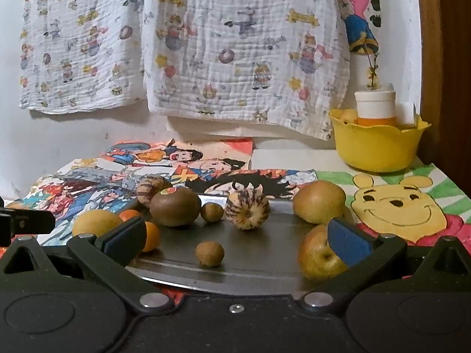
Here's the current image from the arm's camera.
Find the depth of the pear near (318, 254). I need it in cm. Estimated at 20.0 centimeters.
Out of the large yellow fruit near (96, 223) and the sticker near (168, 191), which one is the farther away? My answer is the sticker.
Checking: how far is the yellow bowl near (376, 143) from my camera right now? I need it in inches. Maybe 17.5 inches.
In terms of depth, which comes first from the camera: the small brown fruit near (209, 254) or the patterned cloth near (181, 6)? That's the small brown fruit.
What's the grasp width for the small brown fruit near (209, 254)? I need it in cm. 2.9 centimeters or so.
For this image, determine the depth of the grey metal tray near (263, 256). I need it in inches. Close to 10.9 inches.
